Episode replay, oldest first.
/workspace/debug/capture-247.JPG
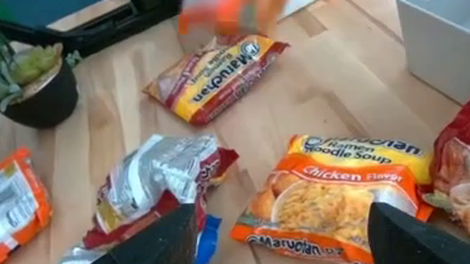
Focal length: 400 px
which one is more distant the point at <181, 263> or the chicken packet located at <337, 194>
My answer is the chicken packet located at <337, 194>.
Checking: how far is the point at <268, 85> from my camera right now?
Around 431 mm.
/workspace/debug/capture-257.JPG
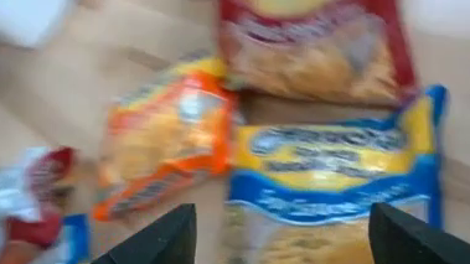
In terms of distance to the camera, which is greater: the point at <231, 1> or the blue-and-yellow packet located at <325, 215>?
The point at <231, 1> is more distant.
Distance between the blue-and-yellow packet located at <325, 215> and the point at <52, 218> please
I'd say 202 mm.
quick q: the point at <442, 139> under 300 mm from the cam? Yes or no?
Yes
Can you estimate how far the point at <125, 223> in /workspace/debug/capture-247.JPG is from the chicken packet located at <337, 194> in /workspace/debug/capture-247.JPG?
Approximately 154 mm.
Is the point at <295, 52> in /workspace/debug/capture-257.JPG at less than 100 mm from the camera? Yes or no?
No
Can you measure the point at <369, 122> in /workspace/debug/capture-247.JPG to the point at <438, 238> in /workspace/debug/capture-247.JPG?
Looks like 283 mm.
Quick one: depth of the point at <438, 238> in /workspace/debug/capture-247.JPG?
Estimated at 79 mm.
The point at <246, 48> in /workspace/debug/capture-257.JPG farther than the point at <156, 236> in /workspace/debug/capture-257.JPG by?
My estimate is 174 mm.
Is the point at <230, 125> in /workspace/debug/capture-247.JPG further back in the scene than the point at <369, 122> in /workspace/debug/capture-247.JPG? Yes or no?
Yes
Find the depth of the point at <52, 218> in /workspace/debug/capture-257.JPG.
Looks like 290 mm.
